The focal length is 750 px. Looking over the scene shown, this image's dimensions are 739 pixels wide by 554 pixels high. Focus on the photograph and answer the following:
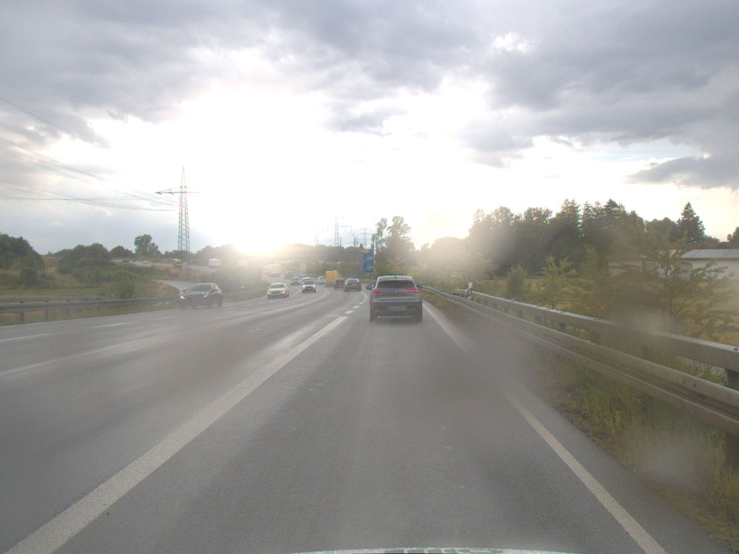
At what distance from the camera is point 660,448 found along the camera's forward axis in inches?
249

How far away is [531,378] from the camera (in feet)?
36.6

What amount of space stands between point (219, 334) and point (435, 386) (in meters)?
11.0

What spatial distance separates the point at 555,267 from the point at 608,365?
44.8 metres

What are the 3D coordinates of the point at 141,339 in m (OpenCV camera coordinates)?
(-5.66, 1.48, 18.84)

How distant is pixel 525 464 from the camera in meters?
5.88

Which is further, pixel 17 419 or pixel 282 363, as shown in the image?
pixel 282 363

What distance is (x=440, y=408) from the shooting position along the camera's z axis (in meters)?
8.58

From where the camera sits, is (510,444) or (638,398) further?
(638,398)

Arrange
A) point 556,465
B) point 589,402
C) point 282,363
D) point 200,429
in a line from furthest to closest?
1. point 282,363
2. point 589,402
3. point 200,429
4. point 556,465

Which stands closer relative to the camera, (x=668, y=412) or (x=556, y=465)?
(x=556, y=465)

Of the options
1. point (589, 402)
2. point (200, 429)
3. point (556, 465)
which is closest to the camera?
point (556, 465)

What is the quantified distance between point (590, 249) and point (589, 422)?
35.2 m

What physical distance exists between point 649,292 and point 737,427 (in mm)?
27849

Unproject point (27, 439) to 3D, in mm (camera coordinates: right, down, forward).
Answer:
(-3194, 1450, 7131)

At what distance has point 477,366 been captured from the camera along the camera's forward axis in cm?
1244

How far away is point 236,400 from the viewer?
9040 millimetres

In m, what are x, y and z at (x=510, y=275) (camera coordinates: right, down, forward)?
(11.90, -0.09, 62.54)

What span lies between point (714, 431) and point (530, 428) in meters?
1.75

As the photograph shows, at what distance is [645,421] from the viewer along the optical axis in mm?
7599

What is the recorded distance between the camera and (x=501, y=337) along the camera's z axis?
1513cm

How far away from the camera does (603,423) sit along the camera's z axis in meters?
7.58

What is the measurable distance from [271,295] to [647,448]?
231ft
